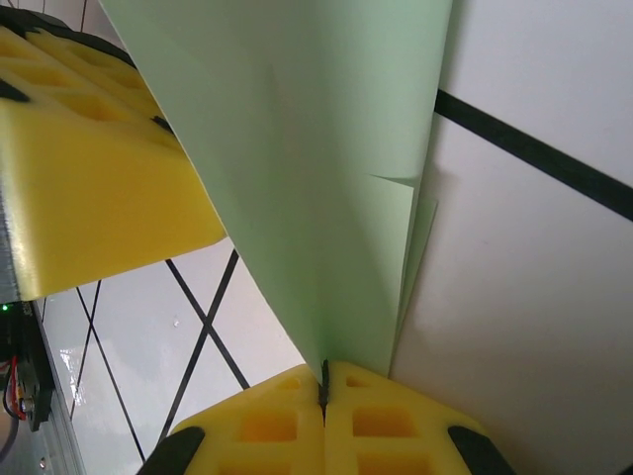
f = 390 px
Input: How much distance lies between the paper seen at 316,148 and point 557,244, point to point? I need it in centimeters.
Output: It's about 4.7 centimeters.
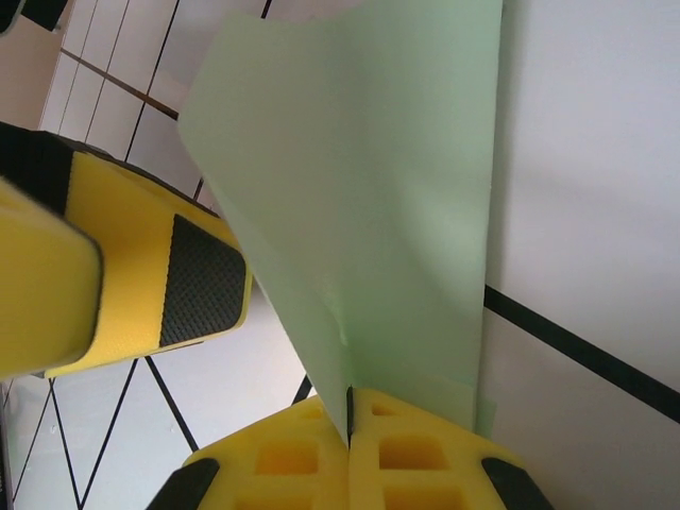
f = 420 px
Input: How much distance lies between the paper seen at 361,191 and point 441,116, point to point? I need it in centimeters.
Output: It's about 2.7 centimeters.
